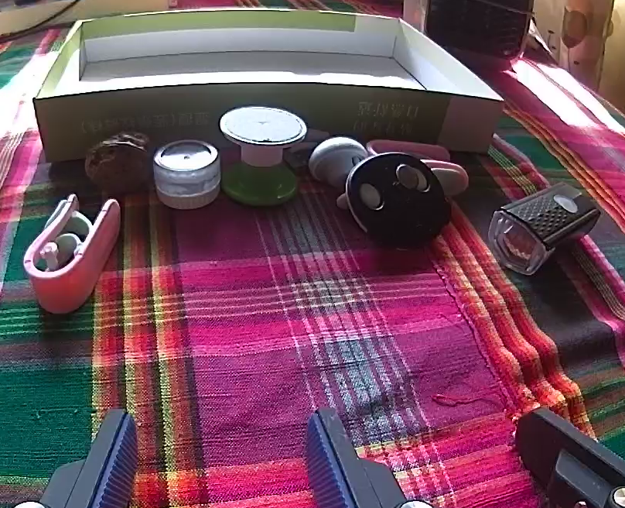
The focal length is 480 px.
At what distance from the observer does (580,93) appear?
0.431 m

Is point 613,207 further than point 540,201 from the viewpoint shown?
Yes

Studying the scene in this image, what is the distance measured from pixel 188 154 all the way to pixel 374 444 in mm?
131

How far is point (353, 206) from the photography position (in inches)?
7.10

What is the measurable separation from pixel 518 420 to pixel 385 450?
0.043 m

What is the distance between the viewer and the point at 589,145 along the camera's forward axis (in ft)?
1.047

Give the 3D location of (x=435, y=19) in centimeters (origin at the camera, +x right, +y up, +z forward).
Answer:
(11.2, 19.9, 36.4)

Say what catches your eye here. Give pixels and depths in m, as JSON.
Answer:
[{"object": "open box", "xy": [267, 84], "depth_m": 0.207}]

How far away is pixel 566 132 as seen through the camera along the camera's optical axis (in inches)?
12.91

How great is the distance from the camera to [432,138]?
0.249 meters

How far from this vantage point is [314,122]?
22.7 cm

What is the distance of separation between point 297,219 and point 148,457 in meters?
0.113

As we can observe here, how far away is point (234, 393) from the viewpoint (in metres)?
0.131

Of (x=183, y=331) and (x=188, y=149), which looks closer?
(x=183, y=331)

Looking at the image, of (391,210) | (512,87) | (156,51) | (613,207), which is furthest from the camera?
(512,87)

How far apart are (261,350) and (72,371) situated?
5.9cm

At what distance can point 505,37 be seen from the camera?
36.9cm

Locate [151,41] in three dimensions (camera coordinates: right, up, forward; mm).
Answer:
(-109, 156, 306)
